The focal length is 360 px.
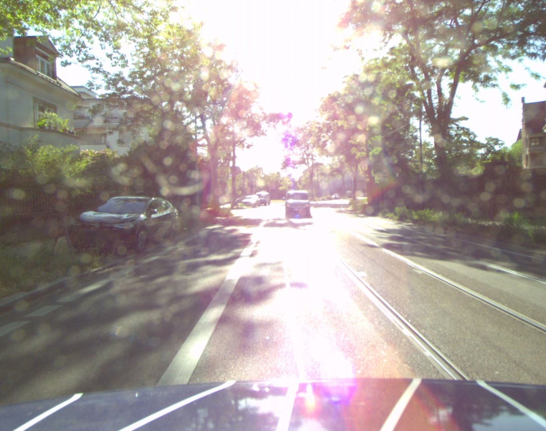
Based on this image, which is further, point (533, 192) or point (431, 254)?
point (533, 192)

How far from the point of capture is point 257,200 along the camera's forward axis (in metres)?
44.7

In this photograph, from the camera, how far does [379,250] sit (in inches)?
412

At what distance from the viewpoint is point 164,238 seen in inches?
541

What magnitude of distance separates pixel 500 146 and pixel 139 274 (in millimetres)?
81794

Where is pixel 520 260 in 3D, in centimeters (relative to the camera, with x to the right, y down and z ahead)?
(606, 110, 850)

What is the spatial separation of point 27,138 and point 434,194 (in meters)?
23.9

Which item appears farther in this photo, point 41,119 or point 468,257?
point 41,119

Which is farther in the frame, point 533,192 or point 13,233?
point 533,192

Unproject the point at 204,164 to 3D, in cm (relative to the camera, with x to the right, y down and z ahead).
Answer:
(-650, -496, 3502)

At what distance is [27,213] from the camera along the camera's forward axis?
1335 cm

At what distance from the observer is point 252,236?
14611mm

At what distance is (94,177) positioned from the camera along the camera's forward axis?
21.9 m

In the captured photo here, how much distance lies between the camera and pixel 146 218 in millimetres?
11067

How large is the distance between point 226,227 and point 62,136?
1067cm

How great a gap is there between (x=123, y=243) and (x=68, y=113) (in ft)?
57.6

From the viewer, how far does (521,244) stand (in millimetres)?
9996

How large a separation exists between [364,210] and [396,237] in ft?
54.2

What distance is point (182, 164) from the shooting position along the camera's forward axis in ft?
97.7

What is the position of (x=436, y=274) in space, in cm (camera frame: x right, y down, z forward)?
(333, 120, 720)

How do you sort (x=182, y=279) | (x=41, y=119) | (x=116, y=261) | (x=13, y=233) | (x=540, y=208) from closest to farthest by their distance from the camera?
(x=182, y=279)
(x=116, y=261)
(x=13, y=233)
(x=540, y=208)
(x=41, y=119)

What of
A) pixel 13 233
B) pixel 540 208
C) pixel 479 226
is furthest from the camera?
pixel 540 208

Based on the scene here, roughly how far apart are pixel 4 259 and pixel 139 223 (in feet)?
10.6
